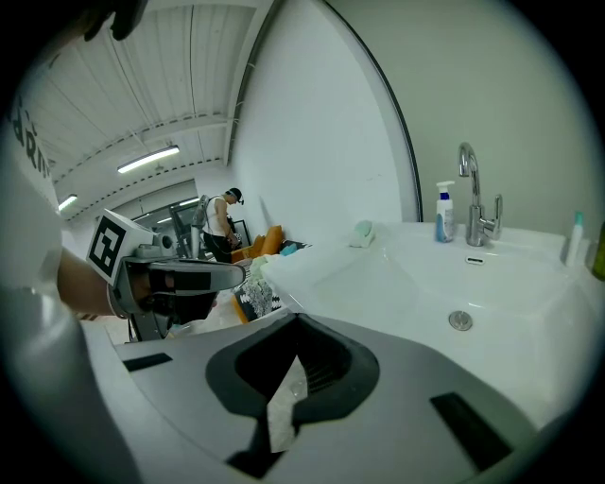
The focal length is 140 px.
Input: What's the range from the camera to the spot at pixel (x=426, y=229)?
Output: The spot at pixel (x=426, y=229) sits about 38.7 centimeters away.
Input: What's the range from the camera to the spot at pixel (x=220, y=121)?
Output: The spot at pixel (x=220, y=121) sits about 181.3 centimeters away.
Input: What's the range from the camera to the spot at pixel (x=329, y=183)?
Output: The spot at pixel (x=329, y=183) sits about 75.0 centimeters away.
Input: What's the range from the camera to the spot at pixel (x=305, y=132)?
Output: The spot at pixel (x=305, y=132) sits about 75.4 centimeters away.
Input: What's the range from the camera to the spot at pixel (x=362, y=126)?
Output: The spot at pixel (x=362, y=126) sits about 46.3 centimeters away.
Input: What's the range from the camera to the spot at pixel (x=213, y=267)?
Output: The spot at pixel (x=213, y=267) sits about 14.8 centimeters away.
